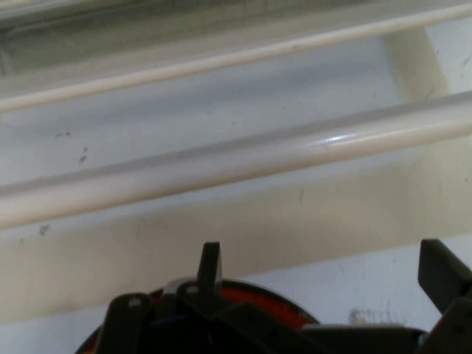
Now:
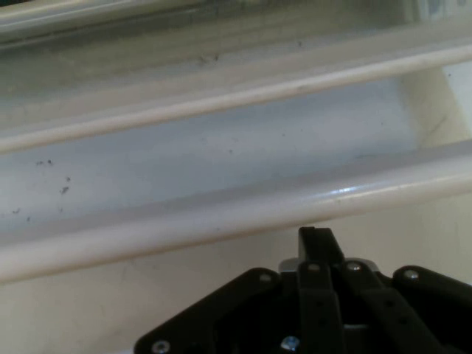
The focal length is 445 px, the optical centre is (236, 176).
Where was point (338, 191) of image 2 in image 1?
[328, 139]
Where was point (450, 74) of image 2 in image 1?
[438, 51]
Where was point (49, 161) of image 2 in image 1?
[67, 133]
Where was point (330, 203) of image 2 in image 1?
[320, 150]
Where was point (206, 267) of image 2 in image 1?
[213, 225]
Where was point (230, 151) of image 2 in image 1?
[234, 122]
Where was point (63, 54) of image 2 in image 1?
[77, 34]
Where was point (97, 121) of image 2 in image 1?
[123, 76]
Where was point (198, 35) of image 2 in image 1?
[203, 16]
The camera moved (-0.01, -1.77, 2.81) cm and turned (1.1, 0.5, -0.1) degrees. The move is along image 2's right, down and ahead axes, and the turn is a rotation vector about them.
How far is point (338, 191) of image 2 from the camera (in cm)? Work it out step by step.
In image 1: (328, 139)
Lens distortion: small
Corrected for the turn = (328, 139) rotated by (-1.1, -0.5, 0.1) degrees = (324, 148)
Parallax in y = 148 - 191 = -43 px
Pixels from centre = 148 - 176 = -28 px
Depth = (focal length * move down - pixels from centre * move ahead) / parallax = (445 * (-1.77) - (-28) * 2.81) / (-43) = (-787.65 - (-78.68)) / (-43) = -708.97 / (-43) = 16.5 cm
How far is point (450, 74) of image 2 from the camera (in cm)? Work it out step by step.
In image 1: (438, 51)
Lens distortion: small
Corrected for the turn = (438, 51) rotated by (-1.1, -0.5, 0.1) degrees = (433, 61)
Parallax in x = 433 - 450 = -17 px
Pixels from centre = 433 - 236 = 197 px
Depth = (focal length * move right - pixels from centre * move ahead) / parallax = (445 * (-0.01) - 197 * 2.81) / (-17) = (-4.45 - 553.57) / (-17) = -558.02 / (-17) = 32.8 cm
